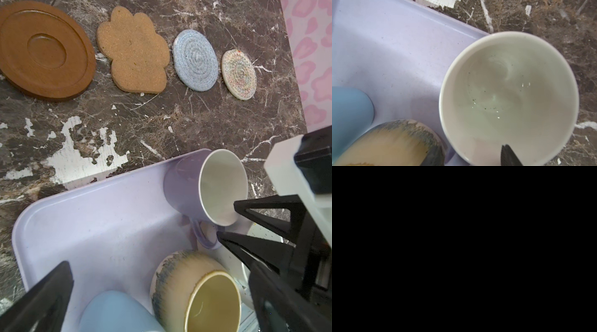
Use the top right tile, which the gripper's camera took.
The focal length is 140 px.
- Give the depth of the spot at (415, 89) relative to the camera.
- 18.7 centimetres
- What distance separates the spot at (578, 28) from the camera?
- 15.6 centimetres
- How far is it from the spot at (362, 123) over to the spot at (563, 133)?
- 20.5 centimetres
- What's the depth of the spot at (362, 123) in this frame?
- 17.6 centimetres
- does the camera sit more than 34 centimetres from the spot at (541, 34)
- no
- Let me know the depth of the spot at (502, 154).
- 9.1 centimetres
